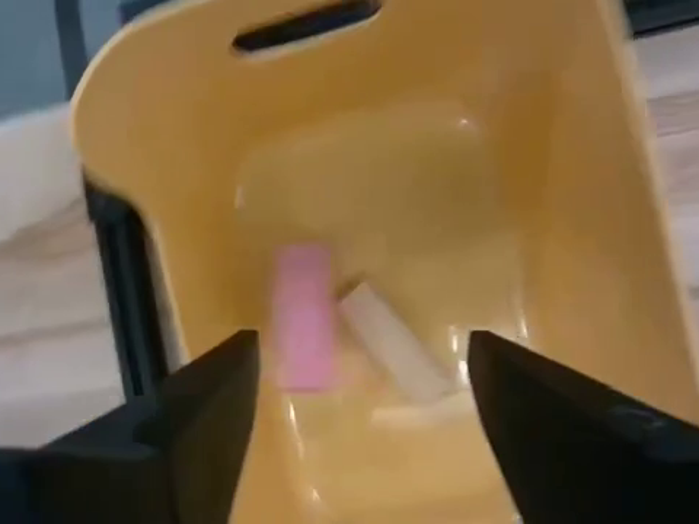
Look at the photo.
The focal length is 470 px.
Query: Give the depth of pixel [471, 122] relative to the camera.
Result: about 257 mm
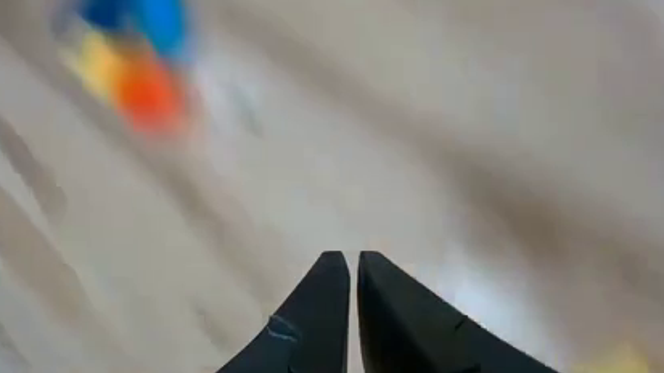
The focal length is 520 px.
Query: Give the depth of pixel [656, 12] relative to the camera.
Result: about 232 mm
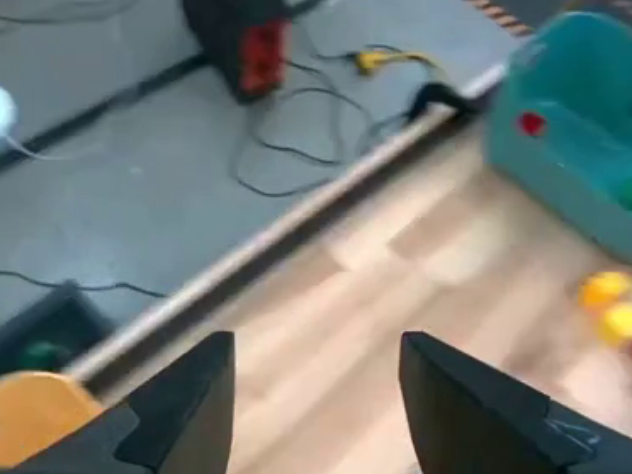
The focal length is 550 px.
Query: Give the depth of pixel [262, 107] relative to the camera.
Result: about 1848 mm
